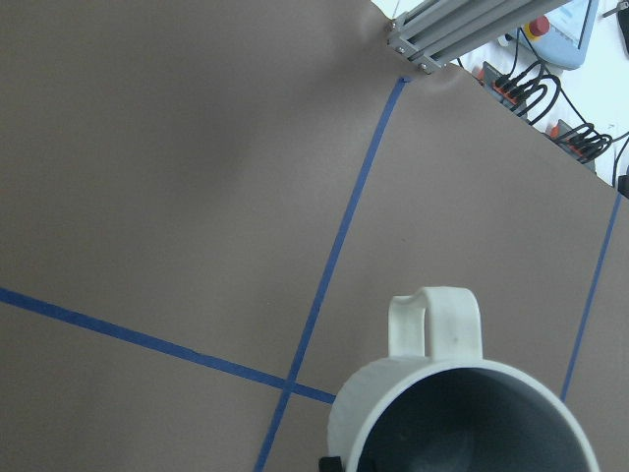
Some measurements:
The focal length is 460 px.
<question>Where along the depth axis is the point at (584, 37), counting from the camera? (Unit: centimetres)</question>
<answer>74.8</answer>
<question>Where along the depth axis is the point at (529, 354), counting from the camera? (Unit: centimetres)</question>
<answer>59.2</answer>
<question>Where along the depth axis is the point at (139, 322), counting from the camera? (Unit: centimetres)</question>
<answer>39.4</answer>
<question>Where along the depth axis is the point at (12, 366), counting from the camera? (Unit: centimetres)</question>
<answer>35.5</answer>
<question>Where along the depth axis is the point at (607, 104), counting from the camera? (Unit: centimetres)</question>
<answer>82.1</answer>
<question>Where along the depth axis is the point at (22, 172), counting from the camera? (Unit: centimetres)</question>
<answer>35.8</answer>
